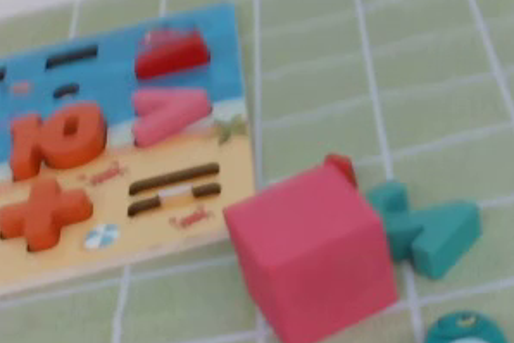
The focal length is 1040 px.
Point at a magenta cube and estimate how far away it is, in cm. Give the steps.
Pixel: (307, 236)
Edges: (278, 182), (349, 324)
Size in the image = sqrt((349 - 278)^2 + (324 - 182)^2) = 159 px
Real size: about 4.8 cm
Distance = focal length * real size / size in the image = 1040 * 4.8 / 159 = 31.4 cm
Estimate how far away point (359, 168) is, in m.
0.381
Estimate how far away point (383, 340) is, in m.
0.311
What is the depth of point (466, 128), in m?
0.385
